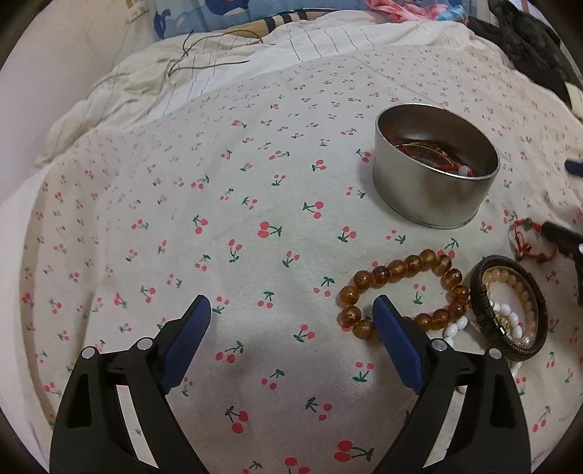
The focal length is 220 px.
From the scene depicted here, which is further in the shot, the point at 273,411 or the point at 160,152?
the point at 160,152

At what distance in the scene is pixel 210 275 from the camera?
0.15 metres

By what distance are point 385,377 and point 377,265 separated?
67 millimetres

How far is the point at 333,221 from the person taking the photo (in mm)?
151

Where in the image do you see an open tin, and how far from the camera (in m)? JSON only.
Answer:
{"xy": [434, 193], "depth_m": 0.114}

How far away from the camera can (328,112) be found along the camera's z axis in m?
0.24

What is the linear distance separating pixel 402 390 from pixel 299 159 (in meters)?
0.19

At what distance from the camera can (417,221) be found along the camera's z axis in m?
0.14

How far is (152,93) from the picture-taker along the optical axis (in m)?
0.49

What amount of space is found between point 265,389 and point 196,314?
5.6 cm

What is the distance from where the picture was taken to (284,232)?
0.16 metres

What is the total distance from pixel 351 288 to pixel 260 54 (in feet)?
2.03

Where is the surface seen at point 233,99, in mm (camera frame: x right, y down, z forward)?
(-94, -228, 314)

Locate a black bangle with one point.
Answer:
(481, 314)

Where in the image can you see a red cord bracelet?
[521,242]

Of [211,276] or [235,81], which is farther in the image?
[235,81]

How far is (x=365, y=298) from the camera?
122mm

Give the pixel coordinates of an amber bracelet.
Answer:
[405,264]

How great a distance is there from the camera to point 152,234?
182 mm

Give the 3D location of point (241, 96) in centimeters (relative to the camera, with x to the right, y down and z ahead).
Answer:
(-8.0, -23.2, 31.2)

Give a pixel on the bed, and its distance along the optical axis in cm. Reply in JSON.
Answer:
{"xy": [182, 219], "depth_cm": 18.4}
